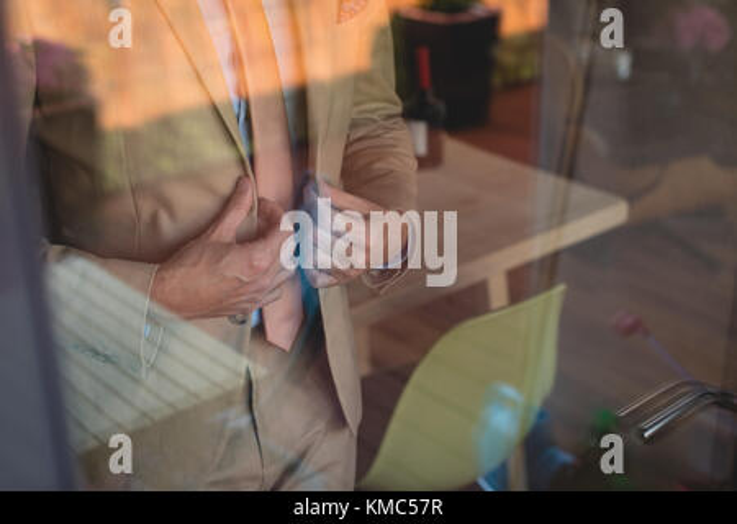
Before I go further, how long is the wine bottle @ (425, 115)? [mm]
Roughly 273 millimetres.
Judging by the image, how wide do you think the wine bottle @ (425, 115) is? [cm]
Something like 9.0 centimetres.
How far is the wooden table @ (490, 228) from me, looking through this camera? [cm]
Roughly 312.4 centimetres from the viewpoint.
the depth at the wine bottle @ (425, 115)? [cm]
Estimated at 285.8 centimetres.
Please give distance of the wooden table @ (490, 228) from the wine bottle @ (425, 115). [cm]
I'd say 40.6 centimetres.
